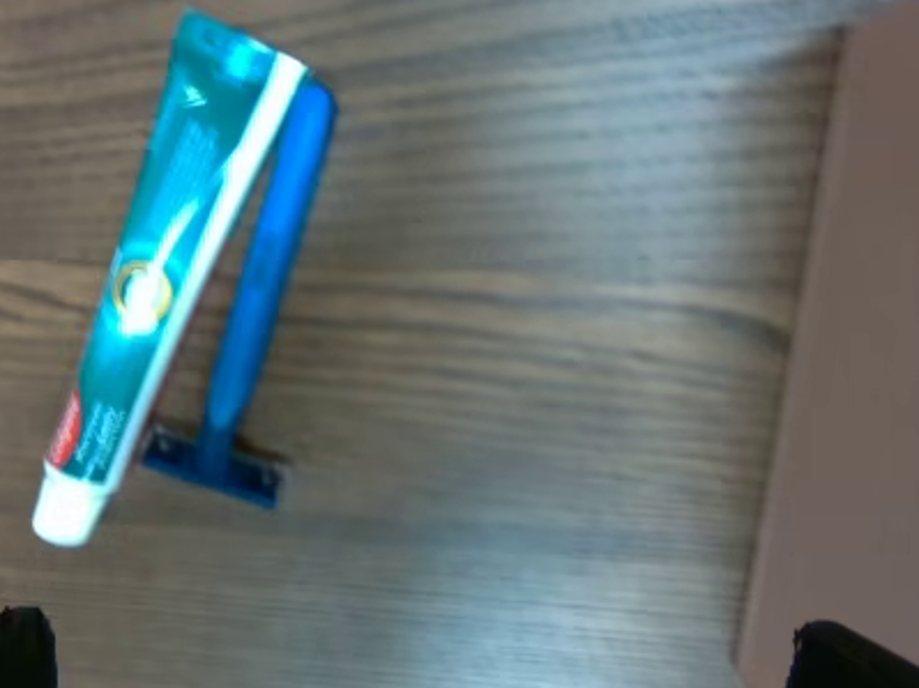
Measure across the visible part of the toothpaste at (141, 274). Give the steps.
True size ≈ 14.1 cm
Opposite edges: (32, 517), (247, 38)
Size in pixels = √((247 - 32)² + (517 - 38)²) = 525 px
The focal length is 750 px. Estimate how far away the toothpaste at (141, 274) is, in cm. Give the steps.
Depth = focal length × true size / size in pixels = 750 × 14.1 / 525 = 20.1 cm
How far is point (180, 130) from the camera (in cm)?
18.5
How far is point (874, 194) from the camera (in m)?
0.165
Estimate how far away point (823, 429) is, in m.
0.183
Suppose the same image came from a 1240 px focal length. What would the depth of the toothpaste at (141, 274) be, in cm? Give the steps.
Depth = focal length × true size / size in pixels = 1240 × 14.1 / 525 = 33.3 cm
